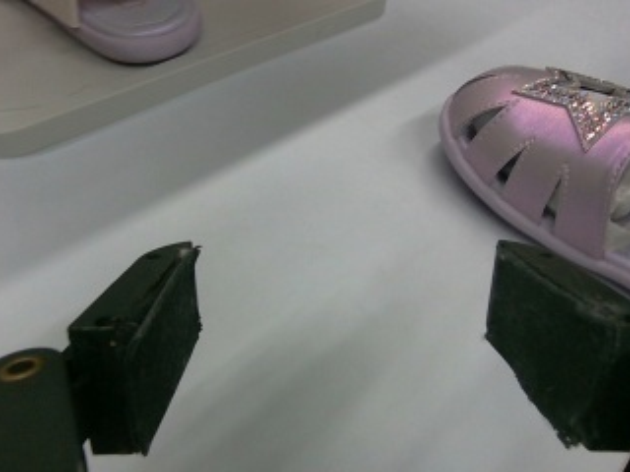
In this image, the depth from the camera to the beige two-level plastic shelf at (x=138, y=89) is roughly 180 millimetres.
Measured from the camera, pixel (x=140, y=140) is 176 millimetres away.
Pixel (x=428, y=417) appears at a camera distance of 127 millimetres.
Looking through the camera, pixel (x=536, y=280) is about 73 millimetres away.
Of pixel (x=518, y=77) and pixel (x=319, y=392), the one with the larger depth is pixel (x=518, y=77).
